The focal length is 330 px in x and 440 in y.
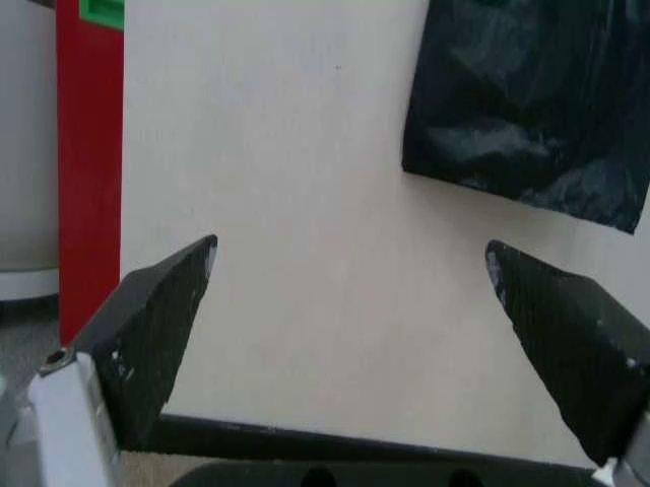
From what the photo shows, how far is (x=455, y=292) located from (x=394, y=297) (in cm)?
10.0

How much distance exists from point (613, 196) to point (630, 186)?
1.9 centimetres

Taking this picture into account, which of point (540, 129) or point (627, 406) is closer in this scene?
point (627, 406)

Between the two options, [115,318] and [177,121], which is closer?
[115,318]

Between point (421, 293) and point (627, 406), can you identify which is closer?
point (627, 406)

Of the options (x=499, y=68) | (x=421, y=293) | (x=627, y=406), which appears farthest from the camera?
(x=421, y=293)

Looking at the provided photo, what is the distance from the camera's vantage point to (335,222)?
19.31 inches

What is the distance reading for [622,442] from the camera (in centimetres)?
7.4

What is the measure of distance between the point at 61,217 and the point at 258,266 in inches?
15.49

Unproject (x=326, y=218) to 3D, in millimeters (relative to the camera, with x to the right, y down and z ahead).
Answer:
(3, -28, 488)

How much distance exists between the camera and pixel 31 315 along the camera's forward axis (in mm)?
730

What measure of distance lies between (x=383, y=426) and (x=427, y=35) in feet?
1.530

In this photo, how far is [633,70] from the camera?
1.319 ft

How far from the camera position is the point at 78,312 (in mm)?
626

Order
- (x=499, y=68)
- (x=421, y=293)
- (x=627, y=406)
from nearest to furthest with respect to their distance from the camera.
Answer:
(x=627, y=406), (x=499, y=68), (x=421, y=293)

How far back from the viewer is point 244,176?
46.6 centimetres

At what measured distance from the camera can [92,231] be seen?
59.7 centimetres

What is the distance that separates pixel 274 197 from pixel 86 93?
14.59 inches

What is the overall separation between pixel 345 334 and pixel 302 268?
0.109 m

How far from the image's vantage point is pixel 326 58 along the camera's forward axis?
44.5 centimetres

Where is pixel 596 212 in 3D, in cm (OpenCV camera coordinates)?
(35.6, -3.0, 42.9)

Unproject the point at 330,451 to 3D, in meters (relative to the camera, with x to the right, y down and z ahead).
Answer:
(0.010, 0.268, 0.561)

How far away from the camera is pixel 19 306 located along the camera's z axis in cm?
74.1
